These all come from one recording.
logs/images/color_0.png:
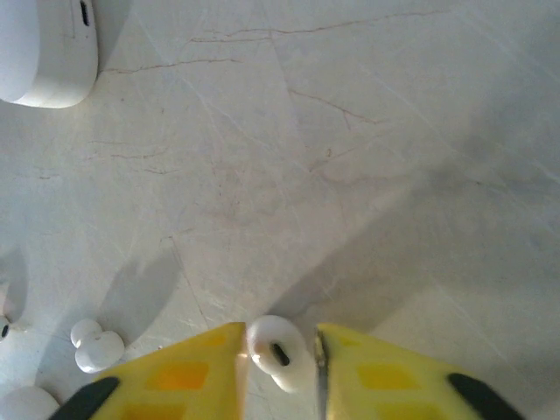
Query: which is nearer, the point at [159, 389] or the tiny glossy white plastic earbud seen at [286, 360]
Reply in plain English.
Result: The point at [159, 389] is closest.
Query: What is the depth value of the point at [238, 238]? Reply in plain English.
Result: 11.2 centimeters.
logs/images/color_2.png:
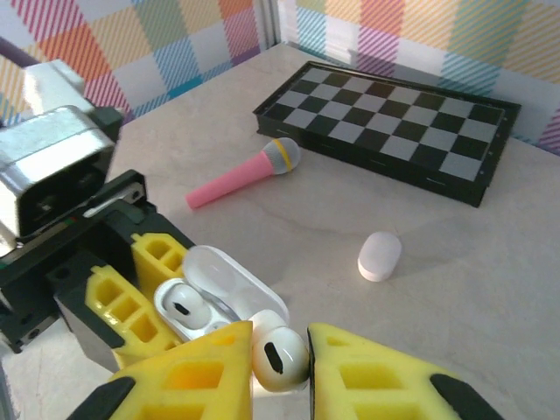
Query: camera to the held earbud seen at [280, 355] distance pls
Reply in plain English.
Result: It's about 8.3 centimeters away.
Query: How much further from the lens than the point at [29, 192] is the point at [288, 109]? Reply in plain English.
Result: Something like 44.1 centimeters.
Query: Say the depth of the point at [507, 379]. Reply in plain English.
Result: Estimated at 31.4 centimeters.
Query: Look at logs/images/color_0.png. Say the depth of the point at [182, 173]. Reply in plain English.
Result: That's 12.0 centimeters.
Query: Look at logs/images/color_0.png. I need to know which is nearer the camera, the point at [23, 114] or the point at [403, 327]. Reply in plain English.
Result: The point at [403, 327] is closer to the camera.
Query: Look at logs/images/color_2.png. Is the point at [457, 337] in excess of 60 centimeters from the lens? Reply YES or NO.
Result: NO
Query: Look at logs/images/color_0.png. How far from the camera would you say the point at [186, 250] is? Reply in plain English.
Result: Somewhere near 12.4 centimeters.
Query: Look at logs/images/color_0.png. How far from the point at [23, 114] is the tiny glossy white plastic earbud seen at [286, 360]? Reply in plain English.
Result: Best guess: 16.2 centimeters.
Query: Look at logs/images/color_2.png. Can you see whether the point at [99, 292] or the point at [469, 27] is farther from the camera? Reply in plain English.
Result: The point at [469, 27], I'd say.
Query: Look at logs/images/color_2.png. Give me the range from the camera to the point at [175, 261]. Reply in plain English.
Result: Estimated at 18.1 centimeters.
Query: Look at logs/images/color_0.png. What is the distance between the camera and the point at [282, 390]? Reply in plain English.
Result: 11.2 centimeters.
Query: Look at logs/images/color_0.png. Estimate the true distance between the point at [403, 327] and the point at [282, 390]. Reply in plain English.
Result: I'd say 4.7 centimeters.
